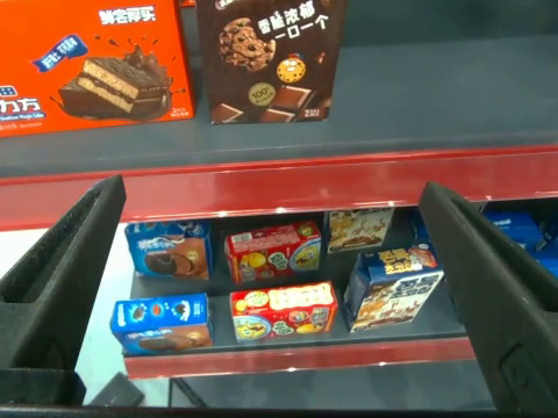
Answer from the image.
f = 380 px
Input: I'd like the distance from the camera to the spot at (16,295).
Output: 7.7 cm
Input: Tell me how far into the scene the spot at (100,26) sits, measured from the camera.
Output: 21.7 cm
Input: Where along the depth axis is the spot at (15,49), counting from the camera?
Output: 22.2 cm
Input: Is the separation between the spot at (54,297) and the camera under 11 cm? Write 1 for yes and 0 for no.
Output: 1
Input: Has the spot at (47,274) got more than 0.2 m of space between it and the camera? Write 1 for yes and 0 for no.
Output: 0
